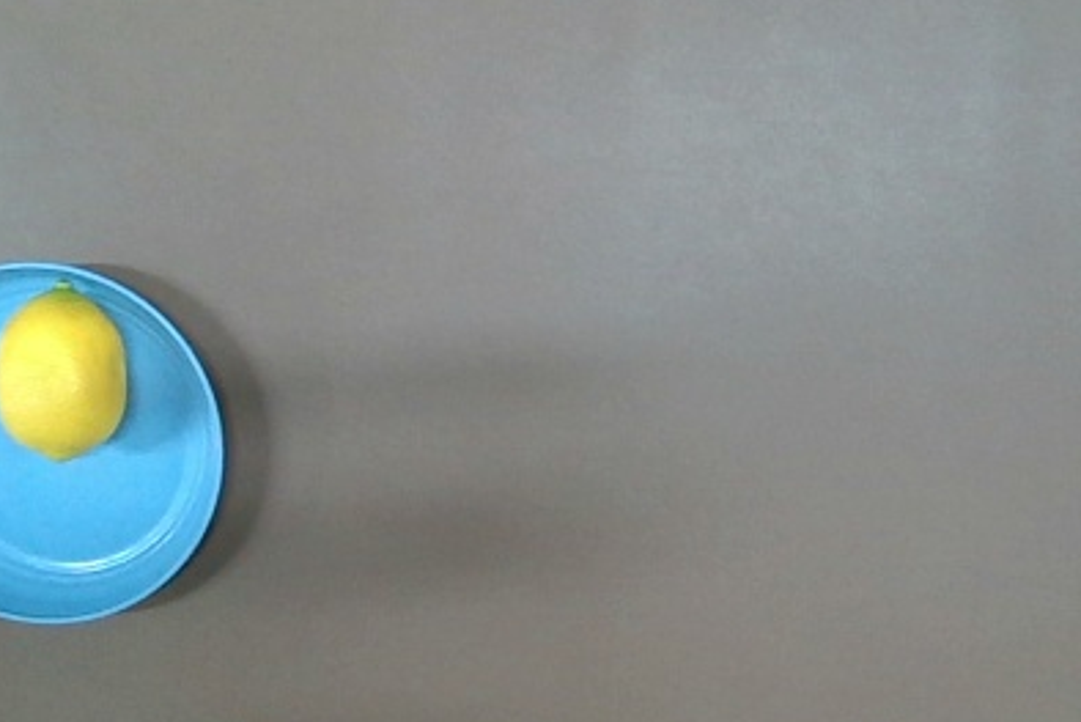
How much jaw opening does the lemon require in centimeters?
7.3
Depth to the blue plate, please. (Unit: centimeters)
58.7
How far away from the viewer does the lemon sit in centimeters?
52.8
